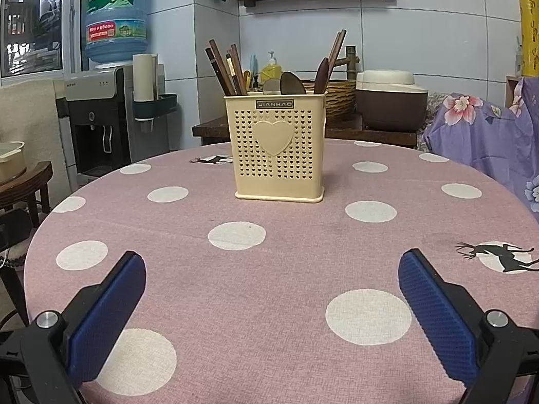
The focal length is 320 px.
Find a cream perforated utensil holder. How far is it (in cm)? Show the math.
Pixel: (278, 133)
Edge pixels: (275, 95), (275, 199)
Size in pixels = 199 - 95 = 104 px
True size: about 15.2 cm
Depth = focal length * true size / size in pixels = 320 * 15.2 / 104 = 46.8 cm
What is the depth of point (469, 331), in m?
0.060
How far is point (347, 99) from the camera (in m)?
1.072
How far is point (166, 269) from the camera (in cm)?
30.1
